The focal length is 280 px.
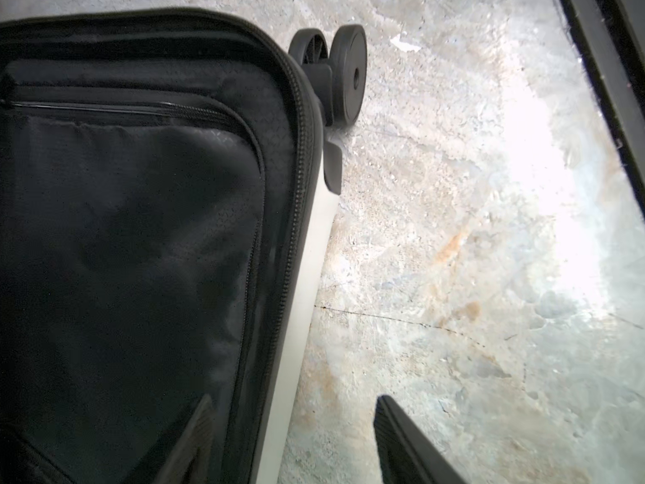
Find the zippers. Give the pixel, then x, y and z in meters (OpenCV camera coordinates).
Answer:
(298, 183), at (-0.010, -0.021, 0.109)

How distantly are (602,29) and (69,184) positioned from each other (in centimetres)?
32.4

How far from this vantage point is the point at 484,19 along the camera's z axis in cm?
19.3

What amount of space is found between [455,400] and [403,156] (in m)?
0.165

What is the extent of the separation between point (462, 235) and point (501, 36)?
0.391 ft

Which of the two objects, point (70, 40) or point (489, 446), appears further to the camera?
point (489, 446)

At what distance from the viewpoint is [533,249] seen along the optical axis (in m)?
0.192

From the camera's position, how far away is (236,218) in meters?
0.125

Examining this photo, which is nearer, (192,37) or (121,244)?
(192,37)

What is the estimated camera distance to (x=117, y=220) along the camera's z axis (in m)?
0.148

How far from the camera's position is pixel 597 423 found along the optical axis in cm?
18.7

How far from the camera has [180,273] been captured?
0.141m

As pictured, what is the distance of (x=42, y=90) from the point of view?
155mm

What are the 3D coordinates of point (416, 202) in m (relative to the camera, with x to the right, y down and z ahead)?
(0.066, -0.027, 0.209)

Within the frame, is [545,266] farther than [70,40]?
Yes

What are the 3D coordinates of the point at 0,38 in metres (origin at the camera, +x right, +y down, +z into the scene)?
(-0.199, -0.118, 0.153)

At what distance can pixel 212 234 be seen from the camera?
13.0 cm

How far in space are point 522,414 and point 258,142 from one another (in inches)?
8.91
